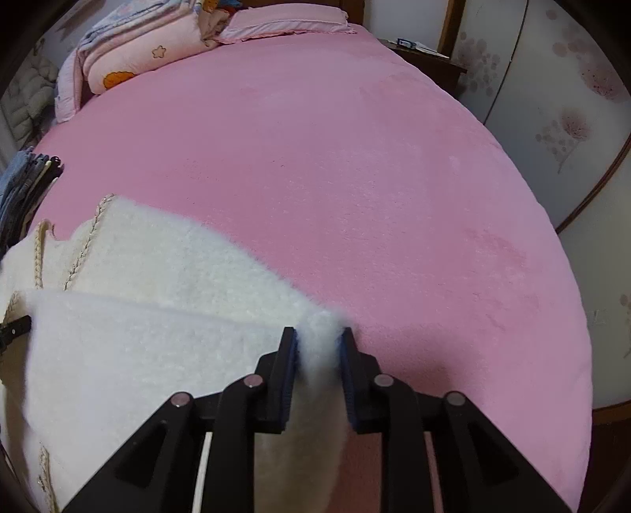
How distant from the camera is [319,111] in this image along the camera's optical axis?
25.9 cm

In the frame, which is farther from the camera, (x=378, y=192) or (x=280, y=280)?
(x=378, y=192)

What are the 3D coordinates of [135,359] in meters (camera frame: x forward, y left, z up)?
(0.107, 0.107, -0.052)

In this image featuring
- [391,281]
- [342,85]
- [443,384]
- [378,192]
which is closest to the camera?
[443,384]

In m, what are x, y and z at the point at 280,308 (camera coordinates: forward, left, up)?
(0.128, 0.020, -0.020)

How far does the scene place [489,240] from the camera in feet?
0.54

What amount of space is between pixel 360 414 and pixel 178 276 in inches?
5.08

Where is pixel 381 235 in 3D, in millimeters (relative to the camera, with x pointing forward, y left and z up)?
(164, -45, 26)

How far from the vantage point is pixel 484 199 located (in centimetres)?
19.2

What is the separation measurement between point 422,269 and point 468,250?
0.05 meters

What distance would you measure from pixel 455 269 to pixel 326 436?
13.5cm

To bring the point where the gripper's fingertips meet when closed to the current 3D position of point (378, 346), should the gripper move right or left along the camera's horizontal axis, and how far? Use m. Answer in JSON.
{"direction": "right", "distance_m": 0.033}

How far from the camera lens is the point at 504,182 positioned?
0.706 feet

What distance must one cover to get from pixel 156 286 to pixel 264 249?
0.08 metres

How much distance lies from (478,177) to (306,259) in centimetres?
21.8

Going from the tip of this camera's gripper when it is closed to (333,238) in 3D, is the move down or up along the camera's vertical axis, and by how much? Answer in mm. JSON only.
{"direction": "up", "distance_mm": 60}

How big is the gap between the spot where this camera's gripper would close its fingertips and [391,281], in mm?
57

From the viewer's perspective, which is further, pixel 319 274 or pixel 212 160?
pixel 212 160

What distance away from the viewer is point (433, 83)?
1.266 ft

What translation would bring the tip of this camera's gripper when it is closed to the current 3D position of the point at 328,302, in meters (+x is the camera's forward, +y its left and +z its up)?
(0.011, -0.006, 0.019)

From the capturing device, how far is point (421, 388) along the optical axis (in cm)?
11.3

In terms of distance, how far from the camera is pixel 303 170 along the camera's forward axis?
0.20m

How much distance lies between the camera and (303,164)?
0.20 meters

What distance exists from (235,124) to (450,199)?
0.838ft

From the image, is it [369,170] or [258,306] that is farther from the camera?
[369,170]

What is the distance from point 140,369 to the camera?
0.343 feet

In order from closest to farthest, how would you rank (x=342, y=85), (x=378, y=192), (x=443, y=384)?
(x=443, y=384) → (x=378, y=192) → (x=342, y=85)
